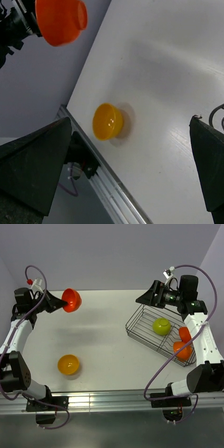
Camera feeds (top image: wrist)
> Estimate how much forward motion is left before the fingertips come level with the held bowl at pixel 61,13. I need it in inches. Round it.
Roughly 9 inches
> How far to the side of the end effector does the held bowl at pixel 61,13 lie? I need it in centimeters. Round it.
Left by 12 centimeters
